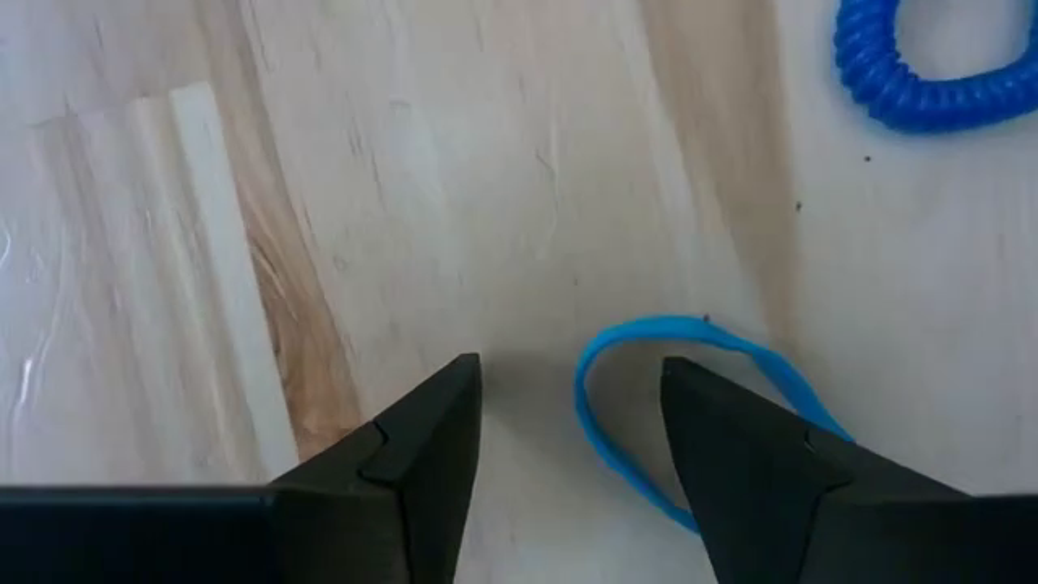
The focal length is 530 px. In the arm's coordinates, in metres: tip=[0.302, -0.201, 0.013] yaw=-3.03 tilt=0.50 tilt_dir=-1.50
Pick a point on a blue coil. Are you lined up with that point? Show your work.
Blue coil: pixel (920, 106)
Where the gripper would land: (570, 387)
Gap right in the image ≈ 0.069 m
Gap up in the image ≈ 0.055 m
Image right, in the arm's axes = (cos(yaw), sin(yaw)) = (cos(-3.03), sin(-3.03)) = (-0.994, -0.111)
Image up, in the arm's axes = (-sin(yaw), cos(yaw)) = (0.111, -0.994)
Move = gap right × image right + gap up × image up = 0.069 × (-0.994, -0.111) + 0.055 × (0.111, -0.994) = (-0.062, -0.062) m
Target = tip + move = (0.302, -0.201) + (-0.062, -0.062) = (0.240, -0.263) m
Distance to move = √((-0.062)² + (-0.062)²) = 0.088 m
Lined up (within 0.02 m)? 0.088 ≥ 0.02, so no
